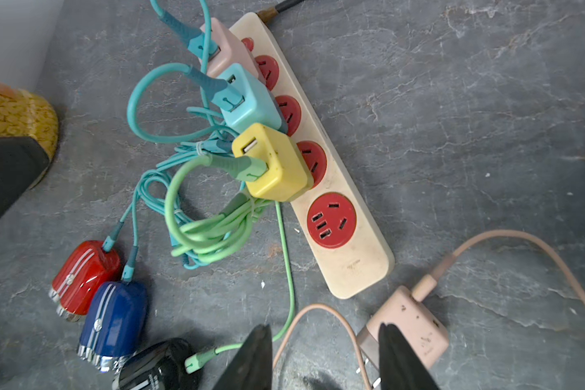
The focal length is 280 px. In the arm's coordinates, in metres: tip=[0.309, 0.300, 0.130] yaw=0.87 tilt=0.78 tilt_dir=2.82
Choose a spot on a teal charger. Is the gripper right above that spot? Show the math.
Teal charger: at (252, 105)
Where the gripper would land: (381, 294)
Gap right in the image ≈ -0.063 m
Gap up in the image ≈ 0.112 m
Image right, in the arm's axes = (cos(yaw), sin(yaw)) = (cos(0.87), sin(0.87)) = (0.645, 0.764)
Image up, in the arm's axes = (-sin(yaw), cos(yaw)) = (-0.764, 0.645)
Move = gap right · image right + gap up · image up = -0.063 · (0.645, 0.764) + 0.112 · (-0.764, 0.645) = (-0.126, 0.024) m
Goal = tip + move = (0.309, 0.300) + (-0.126, 0.024) = (0.183, 0.324) m
Length of the move = √((-0.126)² + 0.024²) = 0.128 m
Lined up (within 0.02 m)? 0.128 ≥ 0.02, so no
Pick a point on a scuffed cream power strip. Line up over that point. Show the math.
Scuffed cream power strip: at (355, 264)
Where the gripper would land: (381, 294)
Gap right in the image ≈ -0.012 m
Gap up in the image ≈ 0.021 m
Image right, in the arm's axes = (cos(yaw), sin(yaw)) = (cos(0.87), sin(0.87)) = (0.645, 0.764)
Image up, in the arm's axes = (-sin(yaw), cos(yaw)) = (-0.764, 0.645)
Move = gap right · image right + gap up · image up = -0.012 · (0.645, 0.764) + 0.021 · (-0.764, 0.645) = (-0.024, 0.004) m
Goal = tip + move = (0.309, 0.300) + (-0.024, 0.004) = (0.285, 0.304) m
Length of the move = √((-0.024)² + 0.004²) = 0.024 m
Already lined up (within 0.02 m)? 0.024 ≥ 0.02, so no
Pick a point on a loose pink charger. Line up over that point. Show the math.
Loose pink charger: at (413, 319)
Where the gripper would land: (381, 294)
Gap right in the image ≈ 0.023 m
Gap up in the image ≈ -0.009 m
Image right, in the arm's axes = (cos(yaw), sin(yaw)) = (cos(0.87), sin(0.87)) = (0.645, 0.764)
Image up, in the arm's axes = (-sin(yaw), cos(yaw)) = (-0.764, 0.645)
Move = gap right · image right + gap up · image up = 0.023 · (0.645, 0.764) + (-0.009) · (-0.764, 0.645) = (0.022, 0.012) m
Goal = tip + move = (0.309, 0.300) + (0.022, 0.012) = (0.331, 0.312) m
Length of the move = √(0.022² + 0.012²) = 0.025 m
Already lined up (within 0.02 m)? 0.025 ≥ 0.02, so no
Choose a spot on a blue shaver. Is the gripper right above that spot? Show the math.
Blue shaver: at (115, 319)
Where the gripper would land: (381, 294)
Gap right in the image ≈ -0.238 m
Gap up in the image ≈ -0.028 m
Image right, in the arm's axes = (cos(yaw), sin(yaw)) = (cos(0.87), sin(0.87)) = (0.645, 0.764)
Image up, in the arm's axes = (-sin(yaw), cos(yaw)) = (-0.764, 0.645)
Move = gap right · image right + gap up · image up = -0.238 · (0.645, 0.764) + (-0.028) · (-0.764, 0.645) = (-0.132, -0.200) m
Goal = tip + move = (0.309, 0.300) + (-0.132, -0.200) = (0.177, 0.100) m
Length of the move = √((-0.132)² + (-0.200)²) = 0.240 m
Lined up (within 0.02 m)? 0.240 ≥ 0.02, so no
